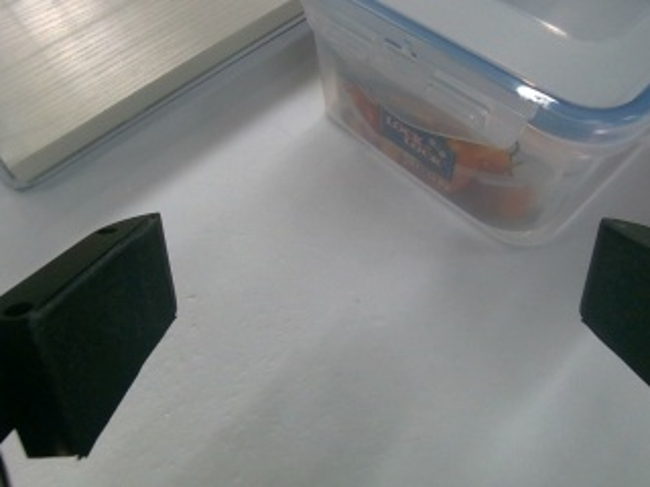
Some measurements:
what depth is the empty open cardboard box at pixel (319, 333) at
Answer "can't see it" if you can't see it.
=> can't see it
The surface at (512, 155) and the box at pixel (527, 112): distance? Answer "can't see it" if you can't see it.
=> Roughly 0.025 m.
